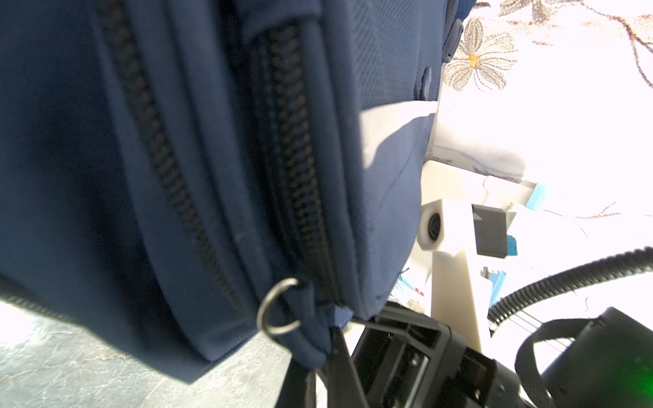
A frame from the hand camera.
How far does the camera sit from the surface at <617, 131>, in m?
Maybe 0.364 metres.
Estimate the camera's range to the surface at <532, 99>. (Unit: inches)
It's 15.7 inches away.
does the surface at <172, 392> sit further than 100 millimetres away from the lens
yep
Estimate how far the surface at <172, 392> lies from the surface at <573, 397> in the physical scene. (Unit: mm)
They're about 282 millimetres apart.
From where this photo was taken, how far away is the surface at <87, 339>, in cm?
I'd estimate 14.8 centimetres.
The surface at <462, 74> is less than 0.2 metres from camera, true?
nope
